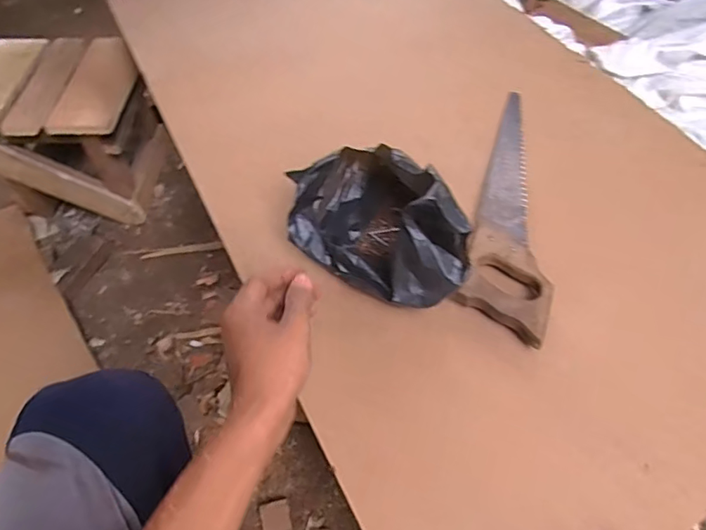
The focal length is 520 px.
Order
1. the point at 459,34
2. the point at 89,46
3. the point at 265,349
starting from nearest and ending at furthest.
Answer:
1. the point at 265,349
2. the point at 459,34
3. the point at 89,46

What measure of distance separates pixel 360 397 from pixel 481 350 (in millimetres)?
133

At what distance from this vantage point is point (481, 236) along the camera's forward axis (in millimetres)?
593

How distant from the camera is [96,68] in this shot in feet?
3.444

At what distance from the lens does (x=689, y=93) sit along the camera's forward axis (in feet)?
3.887

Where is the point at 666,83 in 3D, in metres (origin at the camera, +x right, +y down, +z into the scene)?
(0.756, -0.438, 1.223)

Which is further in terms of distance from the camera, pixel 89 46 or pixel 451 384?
pixel 89 46

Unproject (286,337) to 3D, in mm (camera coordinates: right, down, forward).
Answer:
(-49, 54, 392)

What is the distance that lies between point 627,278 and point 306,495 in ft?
1.737

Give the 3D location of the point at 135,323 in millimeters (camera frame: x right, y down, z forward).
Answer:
(-394, 107, 968)

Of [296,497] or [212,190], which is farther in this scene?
[296,497]

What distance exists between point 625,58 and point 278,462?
123.8 cm

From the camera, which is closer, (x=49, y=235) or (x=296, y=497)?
(x=296, y=497)

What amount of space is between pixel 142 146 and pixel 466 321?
934 millimetres

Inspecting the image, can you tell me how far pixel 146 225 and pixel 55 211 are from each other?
0.708 feet

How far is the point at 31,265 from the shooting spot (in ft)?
3.282

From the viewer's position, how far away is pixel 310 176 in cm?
56.6

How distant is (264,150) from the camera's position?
71.1 cm

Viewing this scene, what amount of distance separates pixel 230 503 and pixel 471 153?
536 millimetres

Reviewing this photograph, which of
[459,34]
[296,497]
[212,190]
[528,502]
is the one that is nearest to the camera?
[528,502]

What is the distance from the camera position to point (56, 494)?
0.351 metres

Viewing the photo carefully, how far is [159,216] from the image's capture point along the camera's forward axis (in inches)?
44.63

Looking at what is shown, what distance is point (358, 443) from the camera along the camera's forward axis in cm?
49.0
